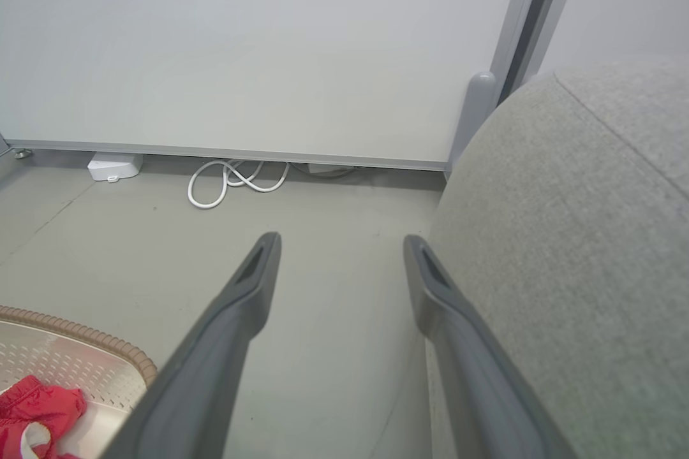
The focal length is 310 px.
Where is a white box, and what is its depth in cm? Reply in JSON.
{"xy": [114, 167], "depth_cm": 65.5}
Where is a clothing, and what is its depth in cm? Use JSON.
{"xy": [9, 414], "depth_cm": 27.3}
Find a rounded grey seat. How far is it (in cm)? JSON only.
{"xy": [608, 255], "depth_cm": 10.6}
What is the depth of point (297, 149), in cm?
59.9
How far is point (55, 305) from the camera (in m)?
0.438
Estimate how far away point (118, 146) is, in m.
0.621
